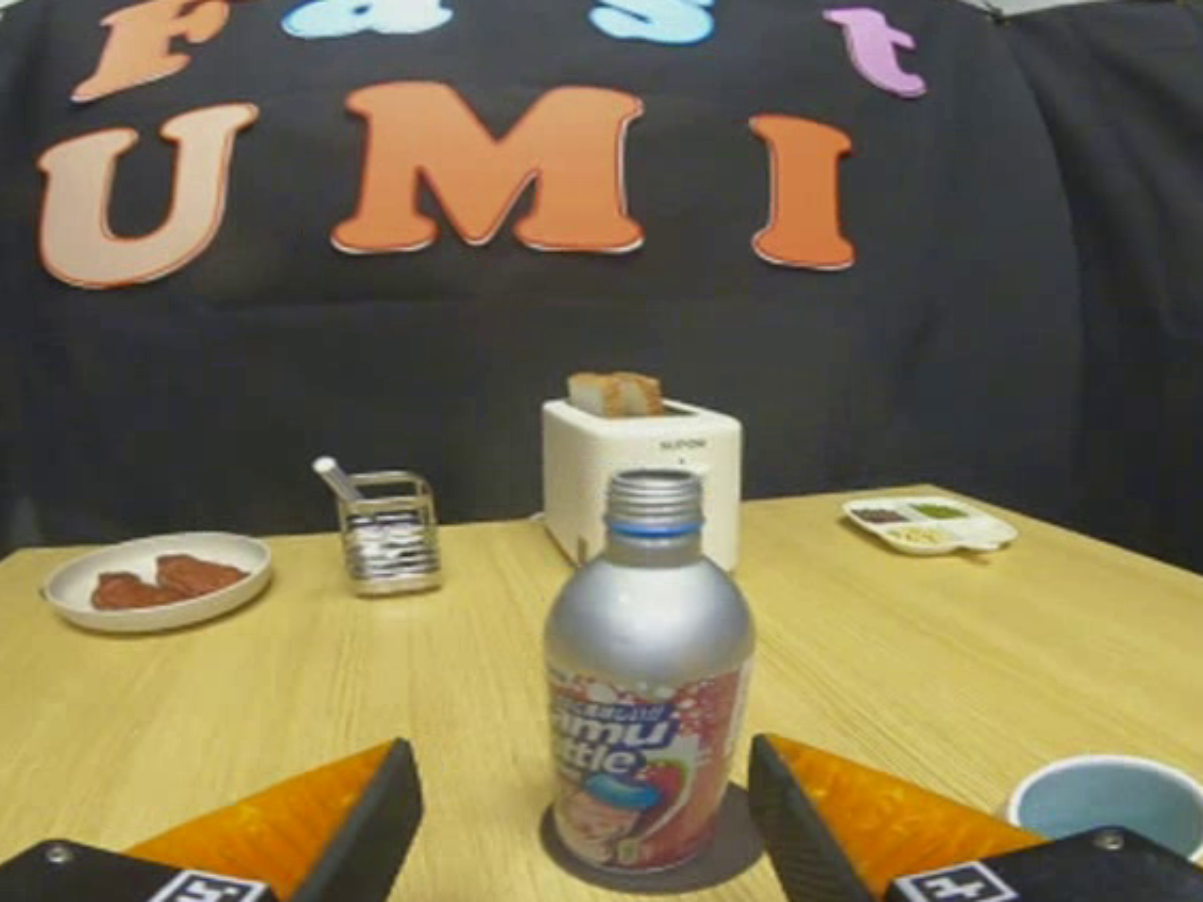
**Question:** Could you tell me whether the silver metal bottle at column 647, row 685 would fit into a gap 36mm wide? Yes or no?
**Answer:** No.

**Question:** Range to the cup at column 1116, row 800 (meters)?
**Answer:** Close to 0.141m.

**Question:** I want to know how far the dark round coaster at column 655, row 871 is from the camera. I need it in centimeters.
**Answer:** 22.3cm or so.

